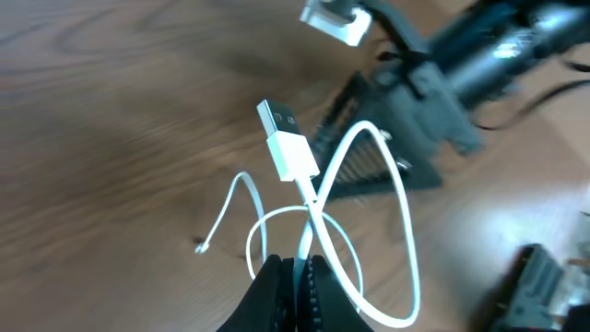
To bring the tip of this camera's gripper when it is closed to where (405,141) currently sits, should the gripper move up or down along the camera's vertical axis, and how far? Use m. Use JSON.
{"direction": "up", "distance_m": 0.047}

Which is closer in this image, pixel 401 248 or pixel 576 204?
pixel 401 248

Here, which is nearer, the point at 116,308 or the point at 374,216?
the point at 116,308

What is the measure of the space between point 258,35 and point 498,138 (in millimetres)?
518

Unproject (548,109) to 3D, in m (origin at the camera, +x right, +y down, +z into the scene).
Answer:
(0.614, -0.140, 0.726)

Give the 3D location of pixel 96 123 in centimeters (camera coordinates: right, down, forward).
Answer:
(-23.8, -5.1, 35.2)

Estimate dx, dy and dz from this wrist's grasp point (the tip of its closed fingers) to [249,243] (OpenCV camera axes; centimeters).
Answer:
(-5.6, 5.8, 26.1)

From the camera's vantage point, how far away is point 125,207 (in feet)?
1.072

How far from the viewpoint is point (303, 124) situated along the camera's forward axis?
1.492 feet

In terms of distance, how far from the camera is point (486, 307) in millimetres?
434

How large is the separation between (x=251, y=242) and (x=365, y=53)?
422 millimetres

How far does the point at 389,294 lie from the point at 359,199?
0.131 meters

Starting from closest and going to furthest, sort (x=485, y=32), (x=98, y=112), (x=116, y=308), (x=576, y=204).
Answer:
(x=485, y=32), (x=116, y=308), (x=98, y=112), (x=576, y=204)

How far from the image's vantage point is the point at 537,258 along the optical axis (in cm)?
48.3

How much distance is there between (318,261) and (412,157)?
10.3cm

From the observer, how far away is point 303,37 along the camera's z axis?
1.758ft

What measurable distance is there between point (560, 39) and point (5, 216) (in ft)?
1.521

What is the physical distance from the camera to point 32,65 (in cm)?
35.3

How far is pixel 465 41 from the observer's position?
17.7 centimetres

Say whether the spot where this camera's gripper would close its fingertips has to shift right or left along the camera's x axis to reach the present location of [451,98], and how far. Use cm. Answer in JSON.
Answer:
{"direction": "right", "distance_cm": 8.4}

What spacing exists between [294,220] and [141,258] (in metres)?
0.179

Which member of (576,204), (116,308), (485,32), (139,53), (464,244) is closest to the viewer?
(485,32)

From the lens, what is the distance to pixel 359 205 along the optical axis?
0.431 m

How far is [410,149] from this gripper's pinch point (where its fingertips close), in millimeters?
103

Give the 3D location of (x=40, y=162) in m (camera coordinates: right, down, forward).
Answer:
(-0.274, -0.004, 0.315)

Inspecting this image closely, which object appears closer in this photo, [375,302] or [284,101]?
[375,302]

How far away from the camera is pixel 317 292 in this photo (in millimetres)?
70
